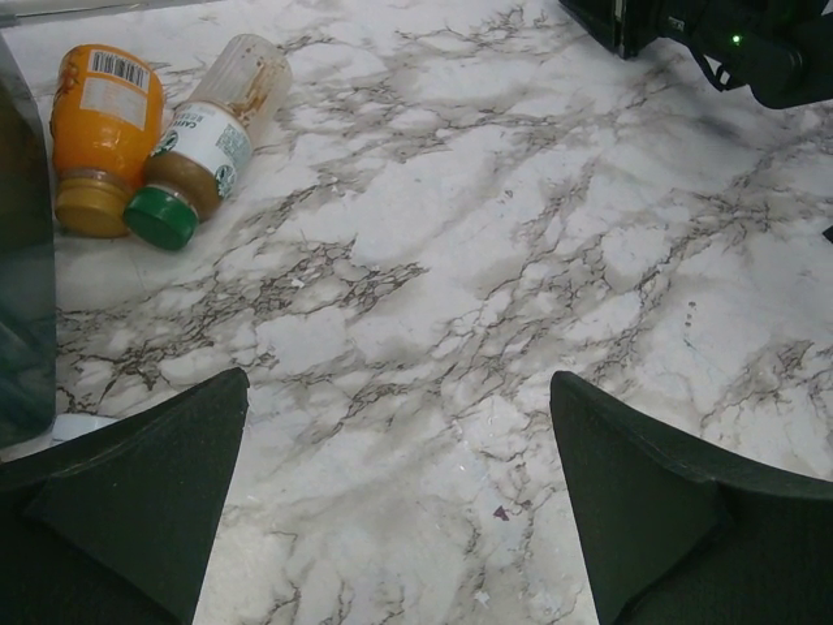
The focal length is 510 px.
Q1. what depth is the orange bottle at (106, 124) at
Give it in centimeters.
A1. Around 31.1 centimeters.

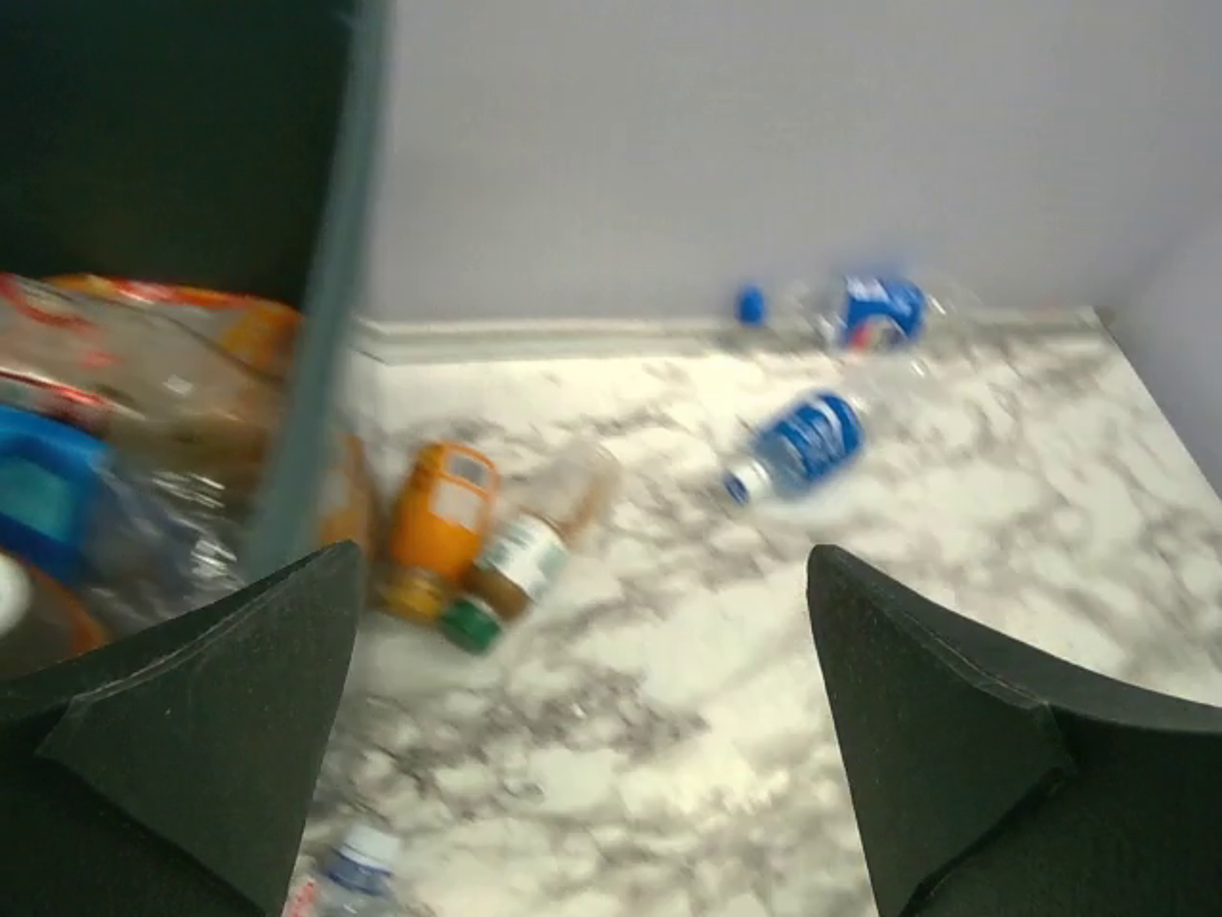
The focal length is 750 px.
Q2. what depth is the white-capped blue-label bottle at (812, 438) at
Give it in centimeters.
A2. Around 58.4 centimeters.

